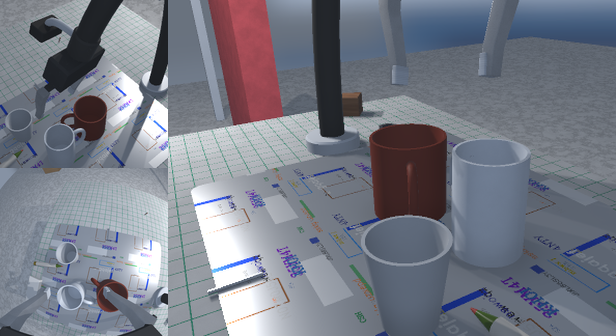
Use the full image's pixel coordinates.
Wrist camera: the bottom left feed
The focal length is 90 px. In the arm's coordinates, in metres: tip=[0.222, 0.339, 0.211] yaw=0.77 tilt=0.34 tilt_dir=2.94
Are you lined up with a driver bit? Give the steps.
Driver bit: at (108, 234)
Spot straight below the gripper: (85, 281)
Gap right in the picture ≈ 0.096 m
Gap up in the picture ≈ 0.174 m
Picture right, in the arm's axes = (cos(yaw), sin(yaw)) = (cos(0.77), sin(0.77)) = (0.718, 0.696)
Picture up, in the arm's axes = (-sin(yaw), cos(yaw)) = (-0.696, 0.718)
Move = gap right * picture right + gap up * picture up = 0.096 * (0.718, 0.696) + 0.174 * (-0.696, 0.718) = (-0.052, 0.192) m
Target = tip + move = (0.222, 0.339) + (-0.052, 0.192) = (0.170, 0.531) m
Length of the move = sqrt((-0.052)^2 + 0.192^2) = 0.199 m
Lined up (within 0.02 m)? 0.199 >= 0.02, so no
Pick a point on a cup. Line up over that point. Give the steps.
Cup: at (67, 253)
Spot straight below the gripper: (85, 281)
Gap right in the picture ≈ -0.067 m
Gap up in the picture ≈ 0.106 m
Picture right, in the arm's axes = (cos(yaw), sin(yaw)) = (cos(0.77), sin(0.77)) = (0.718, 0.696)
Picture up, in the arm's axes = (-sin(yaw), cos(yaw)) = (-0.696, 0.718)
Move = gap right * picture right + gap up * picture up = -0.067 * (0.718, 0.696) + 0.106 * (-0.696, 0.718) = (-0.122, 0.029) m
Target = tip + move = (0.222, 0.339) + (-0.122, 0.029) = (0.100, 0.368) m
Length of the move = sqrt((-0.122)^2 + 0.029^2) = 0.125 m
Lined up already (within 0.02 m)? 0.125 >= 0.02, so no
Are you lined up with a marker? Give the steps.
Marker: at (47, 264)
Spot straight below the gripper: (85, 281)
Gap right in the picture ≈ -0.147 m
Gap up in the picture ≈ 0.063 m
Picture right, in the arm's axes = (cos(yaw), sin(yaw)) = (cos(0.77), sin(0.77)) = (0.718, 0.696)
Picture up, in the arm's axes = (-sin(yaw), cos(yaw)) = (-0.696, 0.718)
Move = gap right * picture right + gap up * picture up = -0.147 * (0.718, 0.696) + 0.063 * (-0.696, 0.718) = (-0.149, -0.057) m
Target = tip + move = (0.222, 0.339) + (-0.149, -0.057) = (0.073, 0.282) m
Length of the move = sqrt((-0.149)^2 + (-0.057)^2) = 0.160 m
Lined up (within 0.02 m)? 0.160 >= 0.02, so no
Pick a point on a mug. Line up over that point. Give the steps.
Mug: at (73, 296)
Spot straight below the gripper: (85, 281)
Gap right in the picture ≈ -0.045 m
Gap up in the picture ≈ -0.055 m
Picture right, in the arm's axes = (cos(yaw), sin(yaw)) = (cos(0.77), sin(0.77)) = (0.718, 0.696)
Picture up, in the arm's axes = (-sin(yaw), cos(yaw)) = (-0.696, 0.718)
Move = gap right * picture right + gap up * picture up = -0.045 * (0.718, 0.696) + (-0.055) * (-0.696, 0.718) = (0.006, -0.071) m
Target = tip + move = (0.222, 0.339) + (0.006, -0.071) = (0.228, 0.268) m
Length of the move = sqrt(0.006^2 + (-0.071)^2) = 0.071 m
Lined up already (within 0.02 m)? 0.071 >= 0.02, so no
